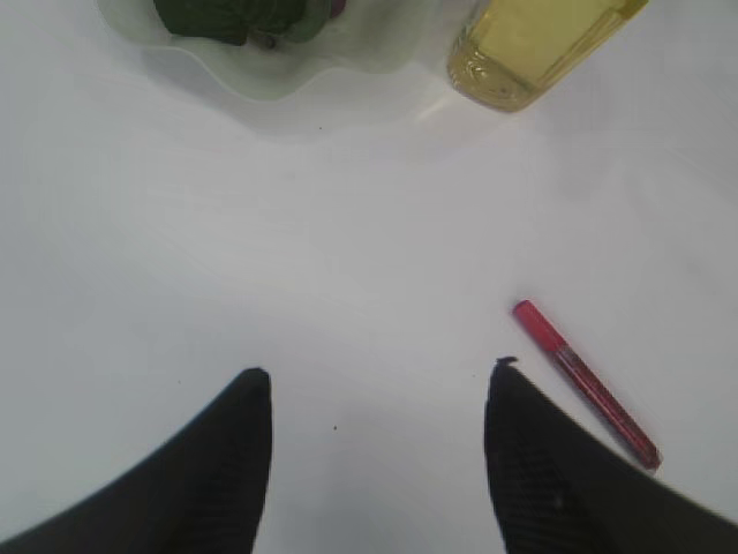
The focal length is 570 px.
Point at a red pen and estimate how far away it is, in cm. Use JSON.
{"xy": [547, 337], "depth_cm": 34.2}
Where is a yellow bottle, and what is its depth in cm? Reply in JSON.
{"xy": [519, 45], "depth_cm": 30.1}
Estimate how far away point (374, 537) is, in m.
0.319
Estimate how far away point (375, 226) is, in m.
0.338
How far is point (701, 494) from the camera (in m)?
0.353
